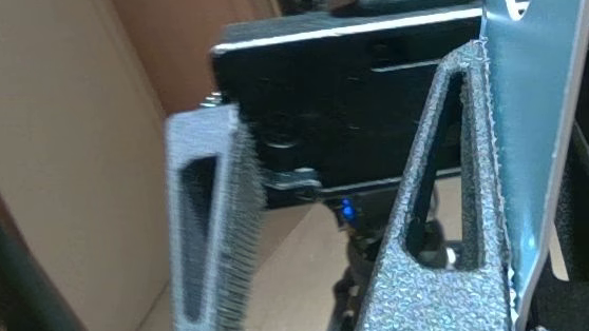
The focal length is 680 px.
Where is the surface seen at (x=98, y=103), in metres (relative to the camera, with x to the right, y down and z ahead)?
(-0.425, -0.141, 1.608)

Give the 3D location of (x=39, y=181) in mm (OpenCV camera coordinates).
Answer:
(-489, 27, 1456)

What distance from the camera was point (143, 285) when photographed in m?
1.70

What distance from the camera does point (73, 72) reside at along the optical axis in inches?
60.81

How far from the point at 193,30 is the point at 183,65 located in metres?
0.11

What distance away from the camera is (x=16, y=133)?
4.649 feet

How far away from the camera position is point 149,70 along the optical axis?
5.796 ft

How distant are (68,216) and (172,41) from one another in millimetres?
472

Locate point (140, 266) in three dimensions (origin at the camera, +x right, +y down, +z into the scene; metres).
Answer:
(-0.345, 0.228, 1.695)

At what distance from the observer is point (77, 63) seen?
1558mm

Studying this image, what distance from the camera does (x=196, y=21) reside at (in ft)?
5.41

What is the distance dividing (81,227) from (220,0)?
573 mm

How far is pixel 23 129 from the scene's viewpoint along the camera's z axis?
1432 mm

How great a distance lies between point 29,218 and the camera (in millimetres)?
1429

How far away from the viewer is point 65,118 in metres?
1.52
